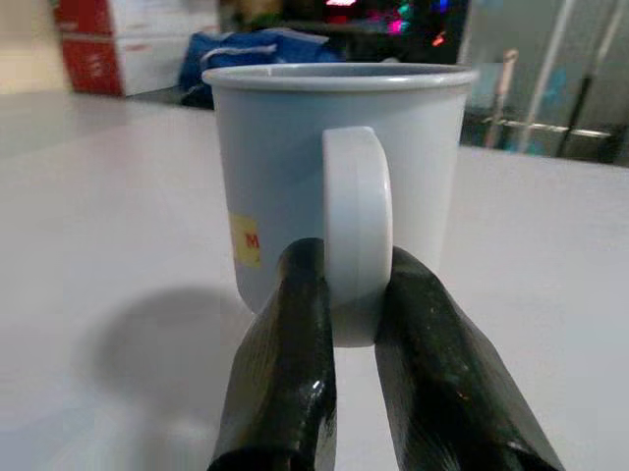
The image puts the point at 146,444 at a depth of 5.9 in.
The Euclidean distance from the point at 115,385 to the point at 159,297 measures 2.4 in.
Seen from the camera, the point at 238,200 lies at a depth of 5.2 in.
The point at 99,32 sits 31.3 in from the camera.
